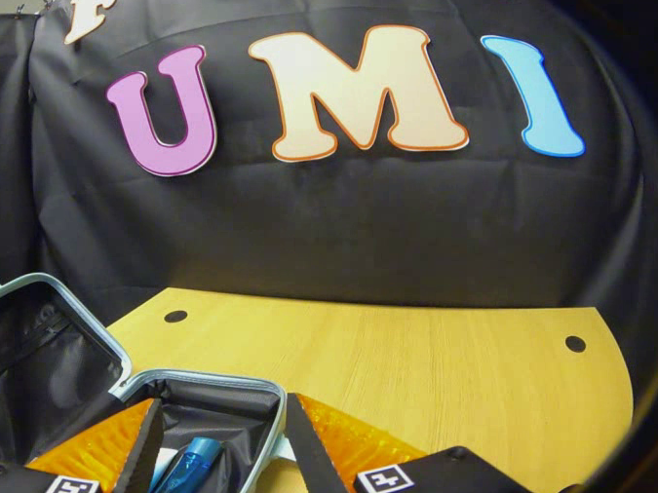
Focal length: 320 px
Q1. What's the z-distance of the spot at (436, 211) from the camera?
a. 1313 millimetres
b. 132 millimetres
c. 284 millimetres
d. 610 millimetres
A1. d. 610 millimetres

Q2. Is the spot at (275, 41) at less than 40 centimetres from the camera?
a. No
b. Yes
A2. a. No

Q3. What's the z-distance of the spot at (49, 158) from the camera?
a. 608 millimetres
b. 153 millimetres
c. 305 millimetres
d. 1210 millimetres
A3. a. 608 millimetres

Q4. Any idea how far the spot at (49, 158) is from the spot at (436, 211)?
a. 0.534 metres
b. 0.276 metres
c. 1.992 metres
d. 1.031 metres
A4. d. 1.031 metres

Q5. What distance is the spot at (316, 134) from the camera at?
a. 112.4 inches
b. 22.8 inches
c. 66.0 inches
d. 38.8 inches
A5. b. 22.8 inches

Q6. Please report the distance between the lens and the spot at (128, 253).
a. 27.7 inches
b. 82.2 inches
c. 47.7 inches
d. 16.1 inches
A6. a. 27.7 inches

